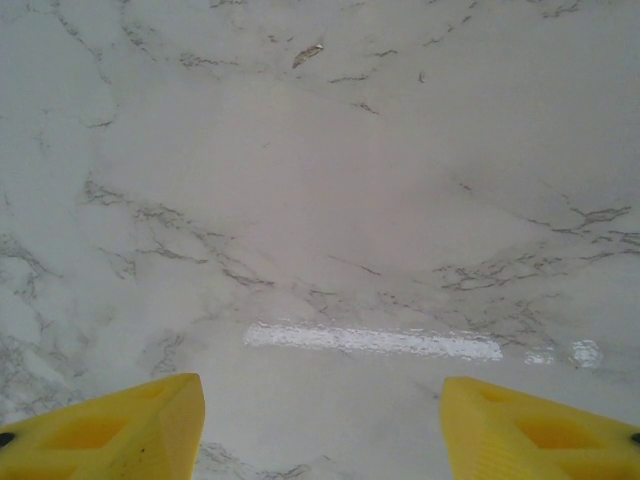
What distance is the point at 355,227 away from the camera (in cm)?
17.6

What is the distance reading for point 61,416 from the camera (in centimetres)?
7.0

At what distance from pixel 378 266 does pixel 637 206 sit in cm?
9.8

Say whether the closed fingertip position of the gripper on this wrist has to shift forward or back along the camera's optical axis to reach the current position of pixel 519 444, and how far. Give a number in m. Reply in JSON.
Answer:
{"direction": "back", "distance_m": 0.032}

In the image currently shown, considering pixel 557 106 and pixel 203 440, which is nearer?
pixel 557 106

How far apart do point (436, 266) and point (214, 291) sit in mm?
116

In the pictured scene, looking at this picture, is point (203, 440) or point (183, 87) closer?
point (183, 87)

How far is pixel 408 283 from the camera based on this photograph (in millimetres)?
175

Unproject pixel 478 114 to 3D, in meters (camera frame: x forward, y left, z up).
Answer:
(0.148, -0.060, 0.049)

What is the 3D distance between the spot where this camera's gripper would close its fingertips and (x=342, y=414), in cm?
12.4

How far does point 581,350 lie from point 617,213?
0.186ft

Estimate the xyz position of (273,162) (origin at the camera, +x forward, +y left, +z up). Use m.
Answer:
(0.180, 0.021, 0.037)

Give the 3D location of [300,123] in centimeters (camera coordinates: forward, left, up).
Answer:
(17.2, 0.8, 5.2)

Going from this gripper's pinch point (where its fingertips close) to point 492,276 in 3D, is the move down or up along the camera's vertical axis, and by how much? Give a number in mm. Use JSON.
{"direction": "up", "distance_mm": 22}

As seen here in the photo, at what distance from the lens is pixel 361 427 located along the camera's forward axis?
0.20 m

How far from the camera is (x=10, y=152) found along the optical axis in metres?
0.23

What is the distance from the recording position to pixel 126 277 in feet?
0.75

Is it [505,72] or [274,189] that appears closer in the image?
[505,72]

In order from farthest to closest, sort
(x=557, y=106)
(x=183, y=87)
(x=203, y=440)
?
(x=203, y=440)
(x=183, y=87)
(x=557, y=106)

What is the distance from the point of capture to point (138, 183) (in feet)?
0.69

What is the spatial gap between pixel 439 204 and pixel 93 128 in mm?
183

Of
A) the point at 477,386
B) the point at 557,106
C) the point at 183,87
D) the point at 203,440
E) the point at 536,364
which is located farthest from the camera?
the point at 203,440

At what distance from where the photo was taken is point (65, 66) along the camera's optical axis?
205mm

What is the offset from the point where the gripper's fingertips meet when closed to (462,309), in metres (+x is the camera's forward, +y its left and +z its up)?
(0.076, -0.061, 0.007)

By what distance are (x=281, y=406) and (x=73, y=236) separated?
159 millimetres

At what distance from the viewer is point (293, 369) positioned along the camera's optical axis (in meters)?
0.21

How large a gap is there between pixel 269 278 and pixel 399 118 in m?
0.10
